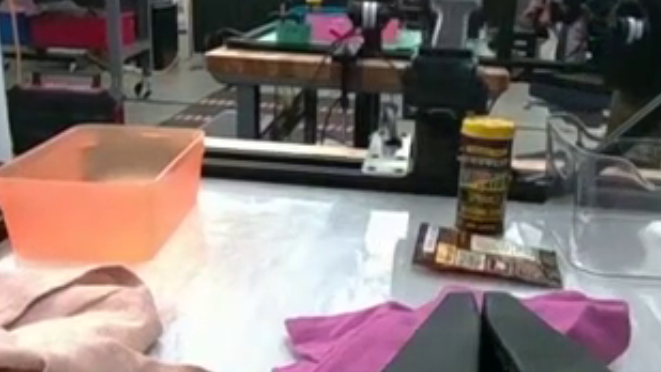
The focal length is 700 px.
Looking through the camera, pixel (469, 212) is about 0.638 m away.
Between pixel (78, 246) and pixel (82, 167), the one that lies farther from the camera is pixel (82, 167).
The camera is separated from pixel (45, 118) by 3.584 m.
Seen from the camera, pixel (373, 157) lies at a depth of 0.829 m.
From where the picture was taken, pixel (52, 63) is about 4.877 m away.
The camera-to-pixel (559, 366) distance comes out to 0.074 m.
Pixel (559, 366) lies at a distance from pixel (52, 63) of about 5.211 m.
